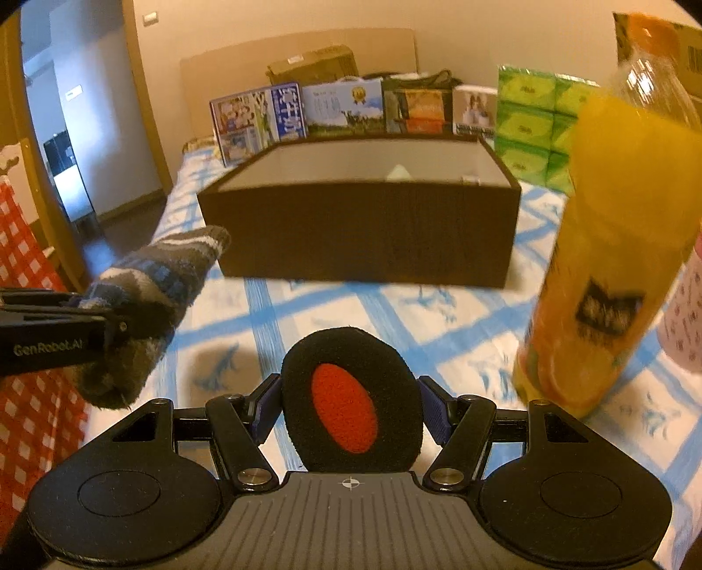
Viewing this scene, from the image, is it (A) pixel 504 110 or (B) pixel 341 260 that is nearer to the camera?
(B) pixel 341 260

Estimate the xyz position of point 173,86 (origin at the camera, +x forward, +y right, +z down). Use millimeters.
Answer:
(1257, -932, -1136)

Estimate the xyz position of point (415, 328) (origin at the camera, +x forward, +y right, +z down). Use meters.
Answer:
(0.297, 0.060, 0.024)

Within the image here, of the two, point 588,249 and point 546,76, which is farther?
point 546,76

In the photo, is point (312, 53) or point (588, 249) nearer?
point (588, 249)

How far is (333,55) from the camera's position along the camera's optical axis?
4.159ft

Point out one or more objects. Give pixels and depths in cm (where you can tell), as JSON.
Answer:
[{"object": "pink cup", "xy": [685, 315]}, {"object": "tall orange juice bottle", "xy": [606, 271], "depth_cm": 13.0}]

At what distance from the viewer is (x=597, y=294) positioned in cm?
13.7

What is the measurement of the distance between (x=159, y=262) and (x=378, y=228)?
0.204 m

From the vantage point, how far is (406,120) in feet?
2.615

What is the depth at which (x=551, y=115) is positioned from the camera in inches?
18.66

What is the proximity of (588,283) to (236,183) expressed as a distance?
0.409 metres

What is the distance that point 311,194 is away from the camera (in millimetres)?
301

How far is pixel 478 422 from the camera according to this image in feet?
0.282

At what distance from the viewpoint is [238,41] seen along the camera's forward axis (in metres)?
1.233

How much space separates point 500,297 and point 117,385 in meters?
0.334

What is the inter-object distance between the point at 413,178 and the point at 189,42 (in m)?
1.617

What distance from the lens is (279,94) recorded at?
836 millimetres
